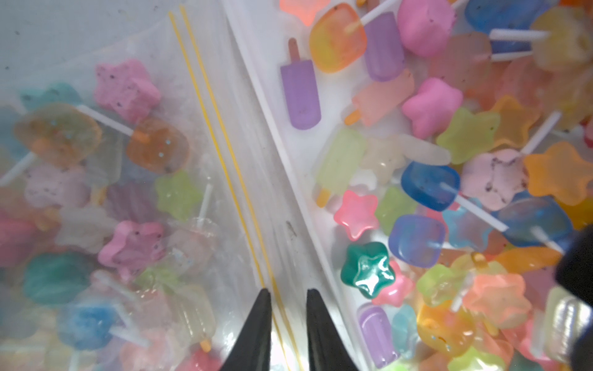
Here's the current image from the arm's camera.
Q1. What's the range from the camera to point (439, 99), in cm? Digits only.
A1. 8.6

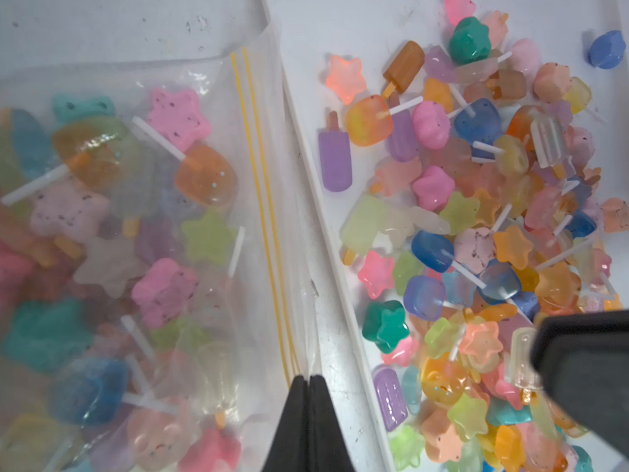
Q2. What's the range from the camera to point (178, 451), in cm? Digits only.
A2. 10.8

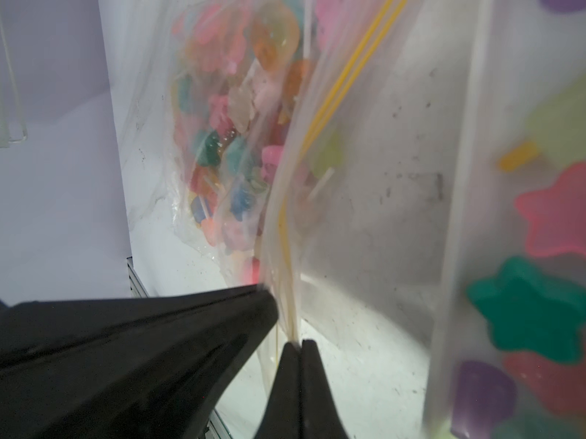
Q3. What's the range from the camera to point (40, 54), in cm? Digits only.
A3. 40.3

